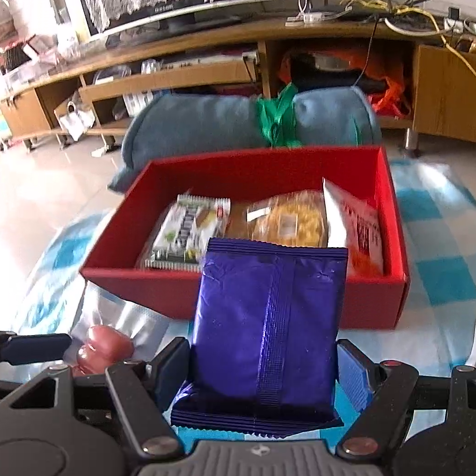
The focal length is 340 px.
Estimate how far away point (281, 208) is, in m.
0.324
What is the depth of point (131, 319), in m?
0.194
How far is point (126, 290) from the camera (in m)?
0.285
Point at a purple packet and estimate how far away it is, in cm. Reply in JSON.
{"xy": [262, 372], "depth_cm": 13.0}
